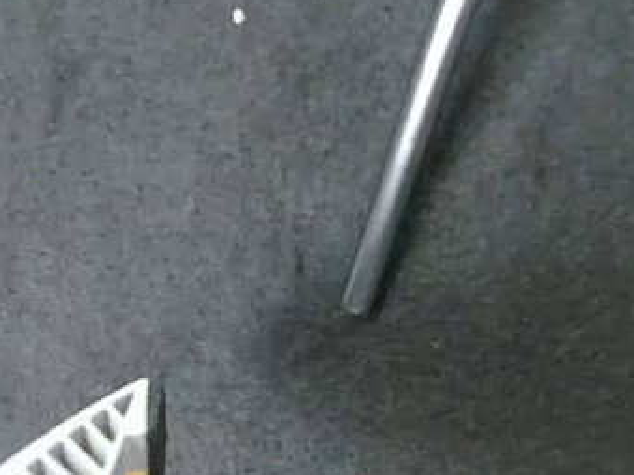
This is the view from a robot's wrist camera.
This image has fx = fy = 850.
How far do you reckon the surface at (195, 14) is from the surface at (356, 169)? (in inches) ~1.4 in
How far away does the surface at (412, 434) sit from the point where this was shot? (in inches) ~5.3 in
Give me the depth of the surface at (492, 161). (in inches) ~5.1 in
